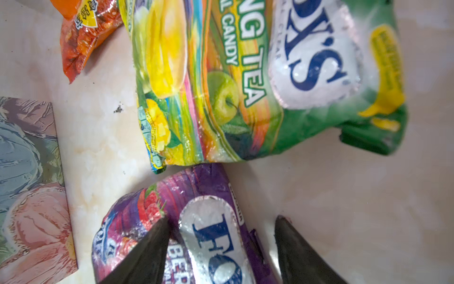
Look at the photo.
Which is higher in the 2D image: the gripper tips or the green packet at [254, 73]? the green packet at [254, 73]
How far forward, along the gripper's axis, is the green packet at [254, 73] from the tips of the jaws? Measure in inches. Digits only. 0.5
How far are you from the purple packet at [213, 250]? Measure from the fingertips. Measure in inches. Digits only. 0.5
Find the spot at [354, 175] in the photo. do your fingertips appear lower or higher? lower
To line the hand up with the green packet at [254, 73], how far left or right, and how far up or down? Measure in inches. right: 0.7, then up: 3.1
